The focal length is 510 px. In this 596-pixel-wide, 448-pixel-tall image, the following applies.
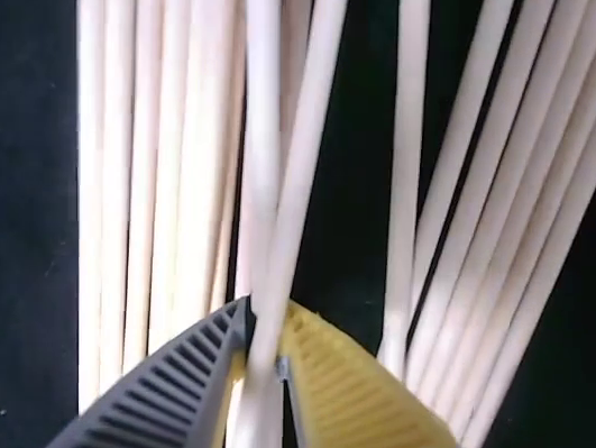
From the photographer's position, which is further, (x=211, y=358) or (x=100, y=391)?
(x=100, y=391)

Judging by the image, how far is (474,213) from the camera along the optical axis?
0.393 feet

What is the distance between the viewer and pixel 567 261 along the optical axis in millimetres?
126

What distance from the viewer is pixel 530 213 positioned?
0.121 m

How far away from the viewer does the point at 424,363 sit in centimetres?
13.4

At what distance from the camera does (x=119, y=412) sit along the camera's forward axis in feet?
0.290

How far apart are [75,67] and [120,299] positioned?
0.056 meters

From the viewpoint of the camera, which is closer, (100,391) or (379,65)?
(379,65)

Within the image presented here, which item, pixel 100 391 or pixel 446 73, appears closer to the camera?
pixel 446 73

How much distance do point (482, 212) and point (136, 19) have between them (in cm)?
8.8

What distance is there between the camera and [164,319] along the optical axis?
0.131 metres

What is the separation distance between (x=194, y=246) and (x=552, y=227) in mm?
85

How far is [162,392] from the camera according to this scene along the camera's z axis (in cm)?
9.4

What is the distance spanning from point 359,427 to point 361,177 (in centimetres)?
5.4

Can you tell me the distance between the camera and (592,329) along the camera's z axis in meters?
0.133

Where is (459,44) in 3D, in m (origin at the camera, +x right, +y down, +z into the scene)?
(0.033, -0.037, 0.107)

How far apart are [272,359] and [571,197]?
0.079m

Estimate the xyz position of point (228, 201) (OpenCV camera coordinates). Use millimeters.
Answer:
(-17, -5, 122)

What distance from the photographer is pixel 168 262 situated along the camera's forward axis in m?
0.125

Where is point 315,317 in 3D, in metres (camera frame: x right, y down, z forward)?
(0.004, 0.022, 0.123)

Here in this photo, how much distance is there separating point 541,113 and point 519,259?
1.35 inches
